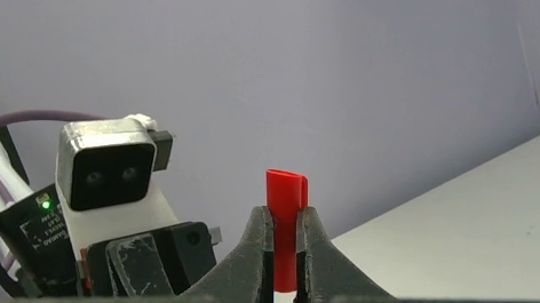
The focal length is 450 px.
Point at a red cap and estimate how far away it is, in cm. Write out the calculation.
Location: (286, 188)
Endpoints: (287, 172), (287, 290)
Size in pixels = 290 - 172 = 118 px
Physical size ≈ 3.5 cm
Depth = focal length · physical size / size in pixels = 450 · 3.5 / 118 = 13.3 cm
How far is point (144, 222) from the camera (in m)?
0.24
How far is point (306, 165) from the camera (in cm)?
78.8
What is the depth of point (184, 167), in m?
0.75
